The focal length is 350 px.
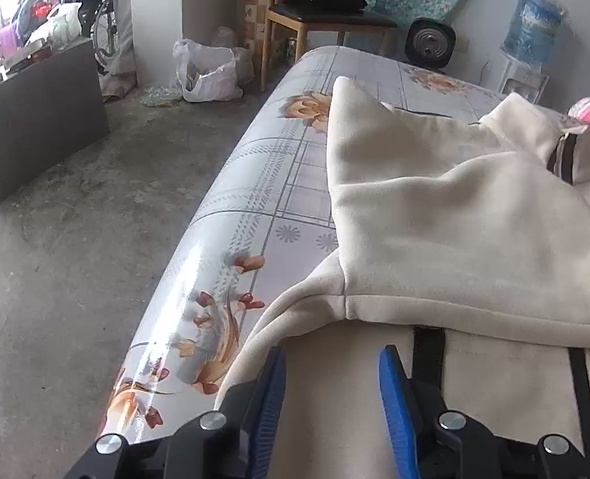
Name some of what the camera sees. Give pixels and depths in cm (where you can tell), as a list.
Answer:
- cream zip jacket (475, 226): 20.4 cm
- dark cabinet (35, 117)
- water jug (537, 26)
- fan (431, 40): 144.3 cm
- wooden chair (344, 18): 106.9 cm
- floral-covered table (263, 181): 25.0 cm

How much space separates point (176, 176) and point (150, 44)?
0.837 m

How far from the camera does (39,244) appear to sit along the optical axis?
2.709 feet

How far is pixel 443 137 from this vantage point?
1.009 ft

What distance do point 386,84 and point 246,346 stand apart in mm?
402

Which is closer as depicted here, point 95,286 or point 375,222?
point 375,222

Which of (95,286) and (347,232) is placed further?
(95,286)

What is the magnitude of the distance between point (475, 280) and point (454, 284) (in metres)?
0.014

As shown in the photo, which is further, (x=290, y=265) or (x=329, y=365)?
(x=290, y=265)

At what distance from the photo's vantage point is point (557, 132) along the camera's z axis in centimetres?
28.0

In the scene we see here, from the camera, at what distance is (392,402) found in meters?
0.086

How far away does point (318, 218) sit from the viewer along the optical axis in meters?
0.226

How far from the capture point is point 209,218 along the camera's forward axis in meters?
0.230

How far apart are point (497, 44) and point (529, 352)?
1.976 metres

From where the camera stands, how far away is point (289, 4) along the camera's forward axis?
3.854ft

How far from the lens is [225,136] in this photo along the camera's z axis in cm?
120.6

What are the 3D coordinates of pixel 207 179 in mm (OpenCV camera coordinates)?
(-267, -184, 1035)

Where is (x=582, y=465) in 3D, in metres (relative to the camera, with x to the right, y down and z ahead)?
(0.058, 0.046, 0.042)
